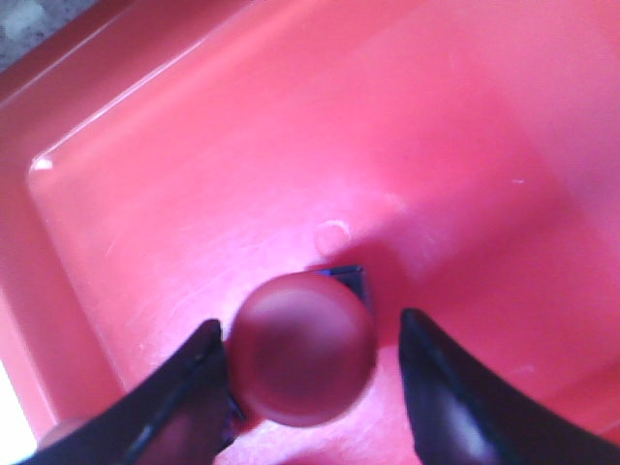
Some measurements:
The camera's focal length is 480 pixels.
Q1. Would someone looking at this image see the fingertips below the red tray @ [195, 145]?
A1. Yep

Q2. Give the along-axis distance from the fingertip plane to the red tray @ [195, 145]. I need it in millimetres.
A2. 112 mm

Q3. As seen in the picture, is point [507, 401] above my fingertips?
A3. Nope

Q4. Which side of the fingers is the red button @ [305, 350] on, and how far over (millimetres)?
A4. Left 3 mm

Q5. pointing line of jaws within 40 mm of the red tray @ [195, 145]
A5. Nope

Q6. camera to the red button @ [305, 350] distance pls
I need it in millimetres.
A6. 116 mm

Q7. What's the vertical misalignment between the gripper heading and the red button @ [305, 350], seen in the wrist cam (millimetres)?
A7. Up 1 mm

